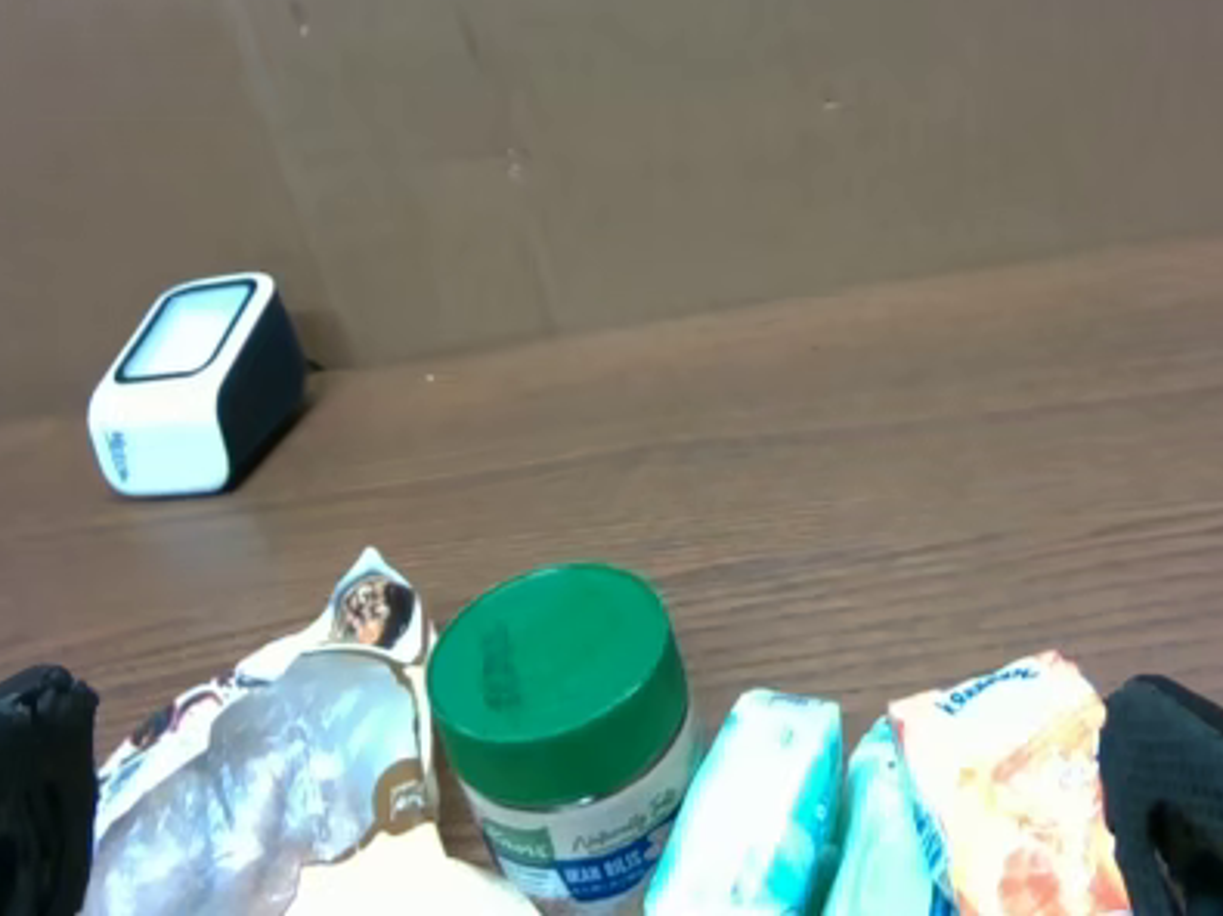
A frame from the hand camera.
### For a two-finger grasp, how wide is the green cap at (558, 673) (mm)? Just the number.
63

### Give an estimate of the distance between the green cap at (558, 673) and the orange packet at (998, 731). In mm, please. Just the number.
111

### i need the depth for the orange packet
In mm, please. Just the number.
249

